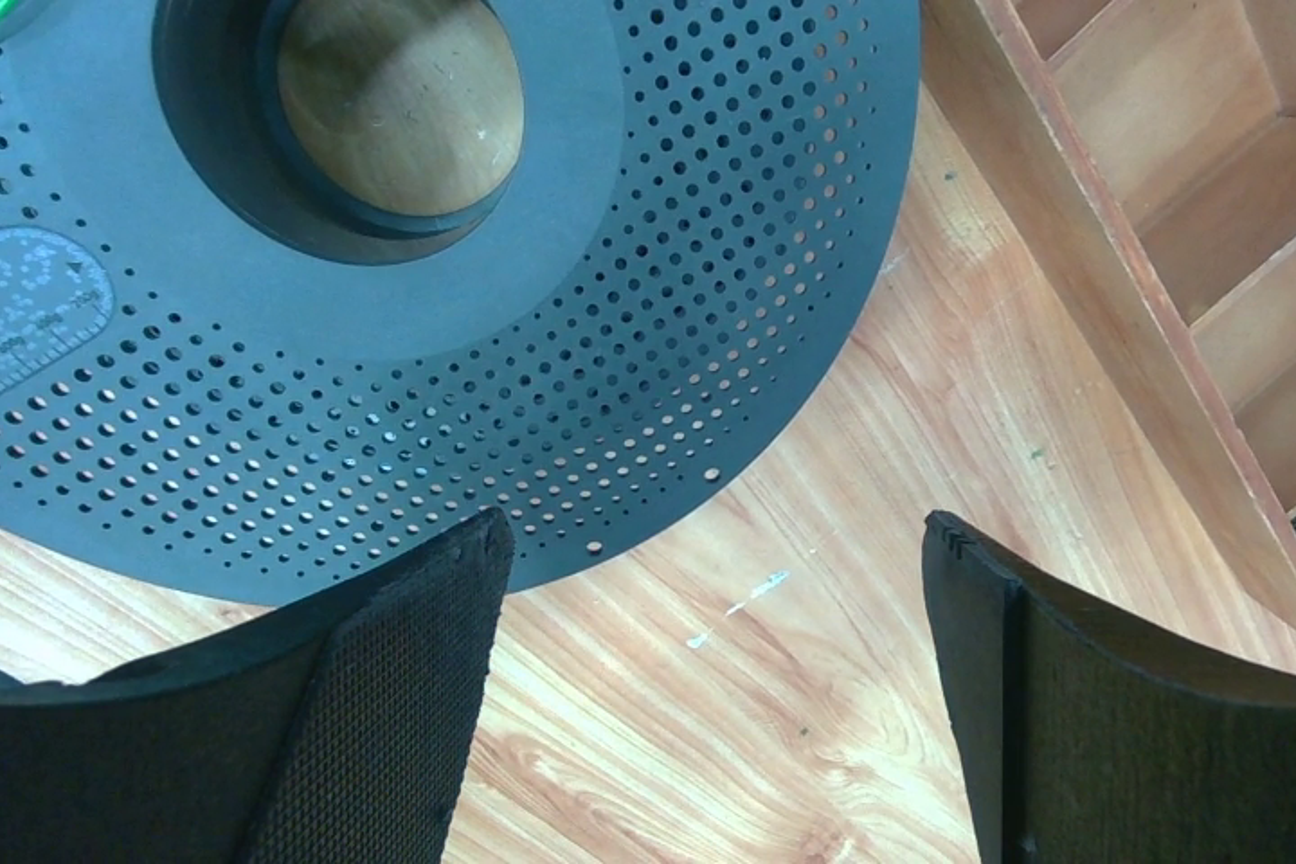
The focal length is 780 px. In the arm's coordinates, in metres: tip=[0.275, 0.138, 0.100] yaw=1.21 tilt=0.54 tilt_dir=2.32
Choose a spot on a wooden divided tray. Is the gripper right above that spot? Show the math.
Wooden divided tray: at (1208, 139)
Spot straight below the gripper: (698, 485)
Offset right in the image ≈ 0.172 m
Offset up in the image ≈ 0.068 m
Image right, in the arm's axes = (cos(yaw), sin(yaw)) = (cos(1.21), sin(1.21)) = (0.353, 0.936)
Image up, in the arm's axes = (-sin(yaw), cos(yaw)) = (-0.936, 0.353)
Move = offset right · image right + offset up · image up = 0.172 · (0.353, 0.936) + 0.068 · (-0.936, 0.353) = (-0.003, 0.185) m
New position = tip + move = (0.275, 0.138) + (-0.003, 0.185) = (0.272, 0.323) m
Length of the move = √((-0.003)² + 0.185²) = 0.185 m
Lined up (within 0.02 m)? 0.185 ≥ 0.02, so no
